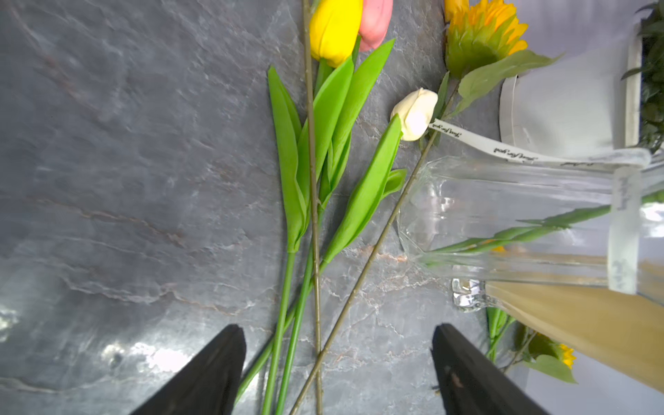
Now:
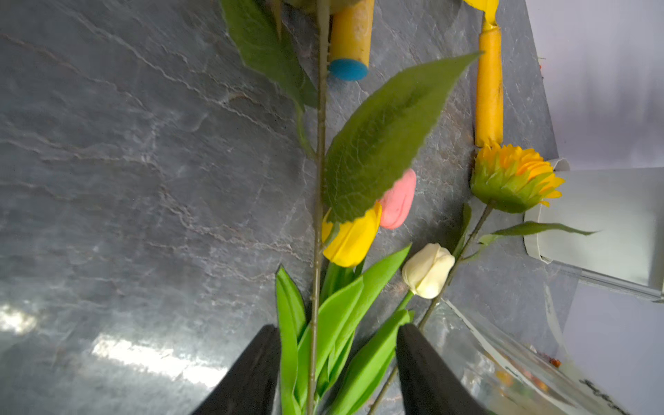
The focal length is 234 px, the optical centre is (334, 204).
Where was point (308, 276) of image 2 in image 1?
[299, 90]
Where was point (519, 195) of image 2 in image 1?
[489, 45]
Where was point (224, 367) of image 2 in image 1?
[224, 154]
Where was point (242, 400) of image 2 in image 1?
on the gripper
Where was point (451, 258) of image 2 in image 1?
[434, 95]
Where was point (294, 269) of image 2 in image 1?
[285, 76]
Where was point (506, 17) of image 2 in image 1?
out of view
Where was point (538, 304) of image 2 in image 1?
hidden
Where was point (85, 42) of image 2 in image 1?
out of view
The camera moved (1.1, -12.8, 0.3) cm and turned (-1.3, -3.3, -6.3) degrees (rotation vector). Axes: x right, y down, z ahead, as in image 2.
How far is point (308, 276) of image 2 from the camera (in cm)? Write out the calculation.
Match in image 1: (299, 90)
Lens distortion: small, but non-square pixels can throw off triangulation
Depth by eye: about 16.2 cm
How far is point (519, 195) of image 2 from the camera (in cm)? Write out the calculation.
Match in image 1: (489, 45)
Lens distortion: small, but non-square pixels can throw off triangulation
Depth by eye: about 22.1 cm
